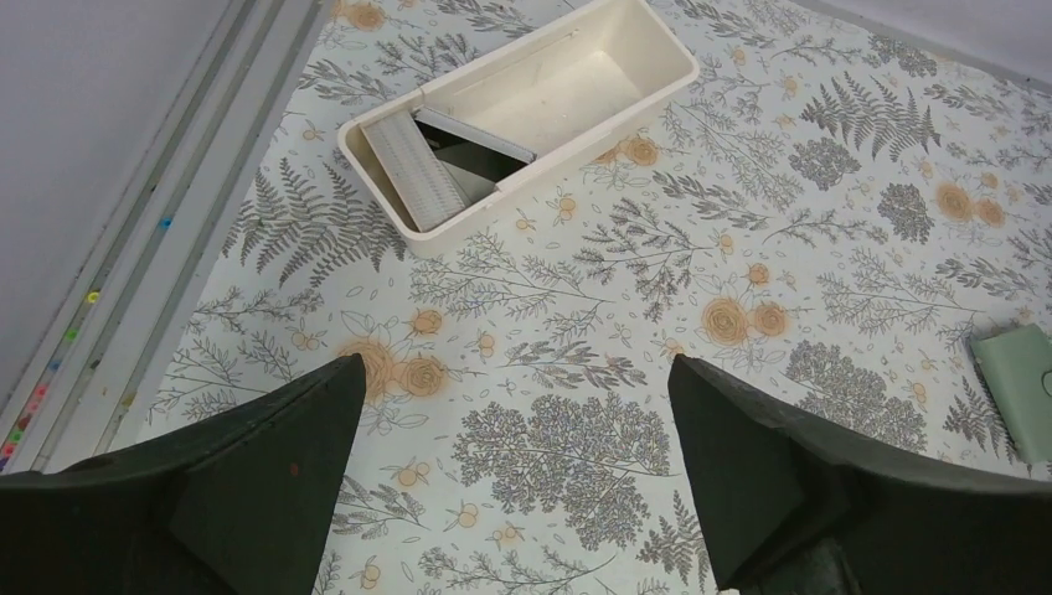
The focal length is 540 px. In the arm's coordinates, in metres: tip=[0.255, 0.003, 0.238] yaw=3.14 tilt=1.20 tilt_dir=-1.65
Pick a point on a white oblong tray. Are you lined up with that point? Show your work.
White oblong tray: at (597, 74)
Spot straight below the gripper: (463, 434)
Offset right in the image ~ 0.104 m
Offset up in the image ~ 0.305 m
Image right, in the arm's axes = (cos(yaw), sin(yaw)) = (cos(3.14), sin(3.14)) = (-1.000, 0.002)
Image up, in the arm's axes = (-sin(yaw), cos(yaw)) = (-0.002, -1.000)
Move = offset right * image right + offset up * image up = 0.104 * (-1.000, 0.002) + 0.305 * (-0.002, -1.000) = (-0.105, -0.305) m
New position = tip + move = (0.255, 0.003) + (-0.105, -0.305) = (0.150, -0.302) m
Distance to move = sqrt((-0.105)**2 + (-0.305)**2) = 0.323 m
Lined up (within 0.02 m)? 0.323 >= 0.02, so no
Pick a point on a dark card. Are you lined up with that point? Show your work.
Dark card: at (469, 151)
Spot straight below the gripper: (463, 434)
Offset right in the image ~ -0.005 m
Offset up in the image ~ 0.193 m
Image right, in the arm's axes = (cos(yaw), sin(yaw)) = (cos(3.14), sin(3.14)) = (-1.000, 0.002)
Image up, in the arm's axes = (-sin(yaw), cos(yaw)) = (-0.002, -1.000)
Move = offset right * image right + offset up * image up = -0.005 * (-1.000, 0.002) + 0.193 * (-0.002, -1.000) = (0.005, -0.193) m
New position = tip + move = (0.255, 0.003) + (0.005, -0.193) = (0.260, -0.190) m
Distance to move = sqrt(0.005**2 + (-0.193)**2) = 0.193 m
Lined up (within 0.02 m)? 0.193 >= 0.02, so no
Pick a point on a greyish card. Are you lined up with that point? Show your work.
Greyish card: at (416, 174)
Spot straight below the gripper: (463, 434)
Offset right in the image ~ -0.041 m
Offset up in the image ~ 0.162 m
Image right, in the arm's axes = (cos(yaw), sin(yaw)) = (cos(3.14), sin(3.14)) = (-1.000, 0.002)
Image up, in the arm's axes = (-sin(yaw), cos(yaw)) = (-0.002, -1.000)
Move = offset right * image right + offset up * image up = -0.041 * (-1.000, 0.002) + 0.162 * (-0.002, -1.000) = (0.041, -0.162) m
New position = tip + move = (0.255, 0.003) + (0.041, -0.162) = (0.296, -0.159) m
Distance to move = sqrt(0.041**2 + (-0.162)**2) = 0.167 m
Lined up (within 0.02 m)? 0.167 >= 0.02, so no
